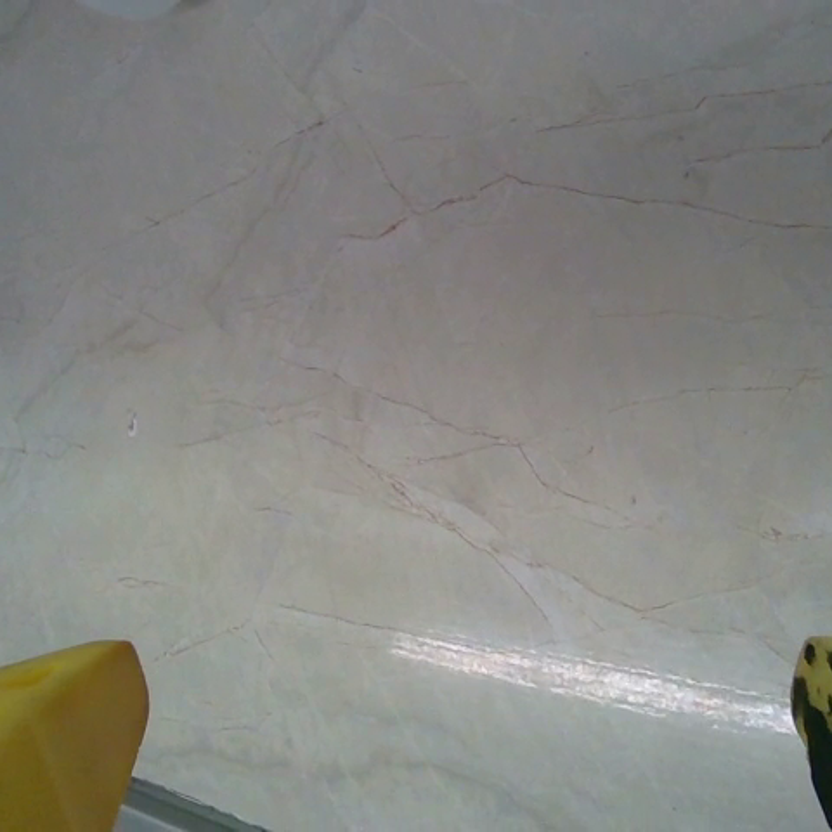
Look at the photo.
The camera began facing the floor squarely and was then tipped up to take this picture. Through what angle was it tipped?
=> 32°.
